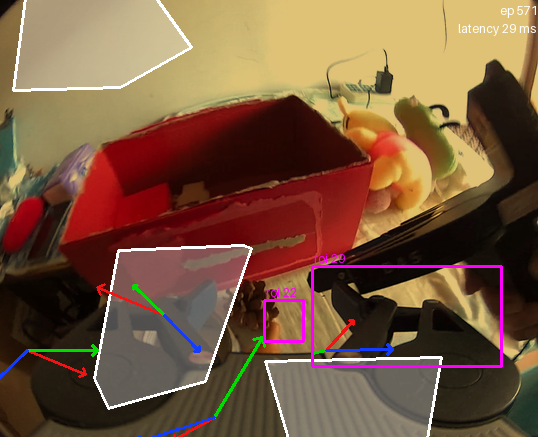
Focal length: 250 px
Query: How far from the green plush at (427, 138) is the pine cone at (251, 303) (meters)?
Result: My estimate is 0.321 m.
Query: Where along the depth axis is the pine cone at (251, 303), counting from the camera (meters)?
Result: The depth is 0.234 m.
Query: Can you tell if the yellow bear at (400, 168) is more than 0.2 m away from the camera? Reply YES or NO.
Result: YES
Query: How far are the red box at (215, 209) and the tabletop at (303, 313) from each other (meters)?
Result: Around 0.144 m, point to point.
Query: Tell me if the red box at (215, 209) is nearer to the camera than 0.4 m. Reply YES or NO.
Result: YES
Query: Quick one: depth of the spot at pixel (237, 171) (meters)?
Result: The spot at pixel (237, 171) sits about 0.393 m away.
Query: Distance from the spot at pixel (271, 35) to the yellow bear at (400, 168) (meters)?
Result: Best guess: 0.554 m.
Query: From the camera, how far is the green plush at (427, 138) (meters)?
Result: 0.300 m, roughly.
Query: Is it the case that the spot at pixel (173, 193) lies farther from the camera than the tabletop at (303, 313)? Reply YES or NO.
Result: YES
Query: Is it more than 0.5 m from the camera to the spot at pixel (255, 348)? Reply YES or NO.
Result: NO
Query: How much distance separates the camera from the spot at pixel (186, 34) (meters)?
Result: About 0.494 m.
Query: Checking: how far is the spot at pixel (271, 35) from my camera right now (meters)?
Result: It's roughly 0.547 m from the lens.
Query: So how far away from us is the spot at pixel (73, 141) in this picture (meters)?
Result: The camera is 0.601 m from the spot at pixel (73, 141).
